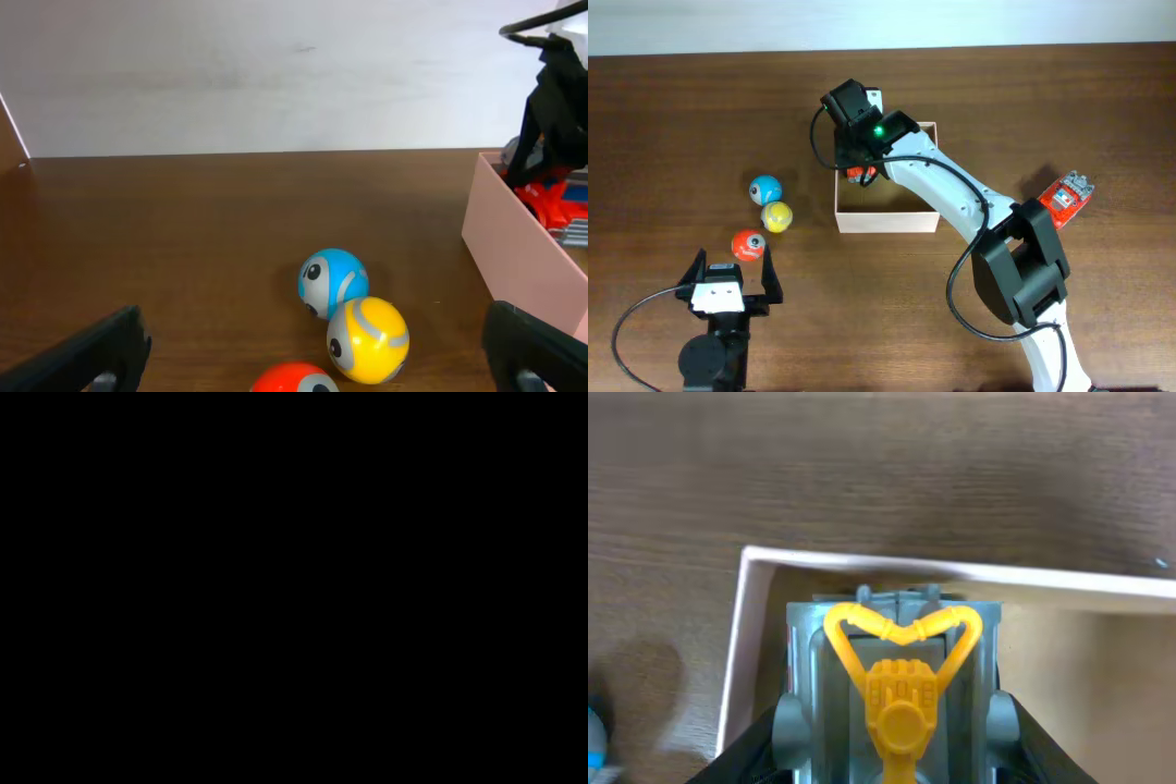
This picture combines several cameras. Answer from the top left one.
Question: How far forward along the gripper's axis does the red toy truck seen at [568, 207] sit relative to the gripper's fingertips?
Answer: 18.3cm.

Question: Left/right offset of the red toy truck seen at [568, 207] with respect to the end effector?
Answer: 20.3cm to the right.

